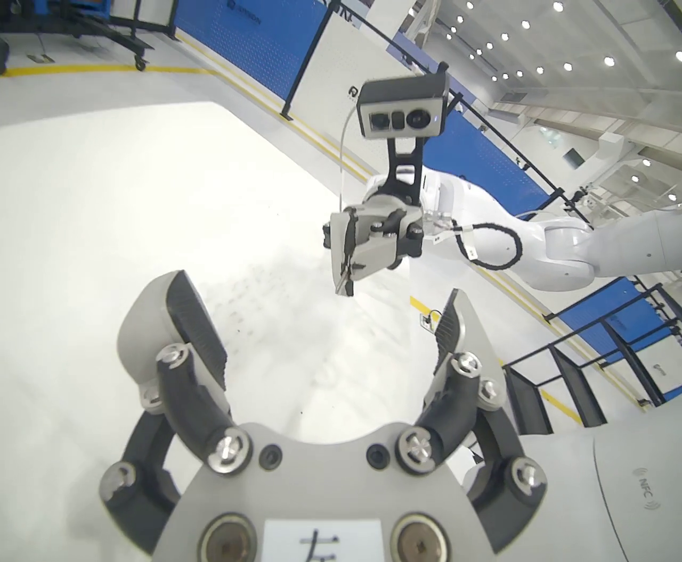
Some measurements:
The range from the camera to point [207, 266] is 28.7 centimeters.
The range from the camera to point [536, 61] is 502.1 centimeters.
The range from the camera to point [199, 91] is 212.3 centimeters.
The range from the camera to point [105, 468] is 15.4 centimeters.
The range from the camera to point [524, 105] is 559.1 centimeters.
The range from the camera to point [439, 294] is 266.2 centimeters.
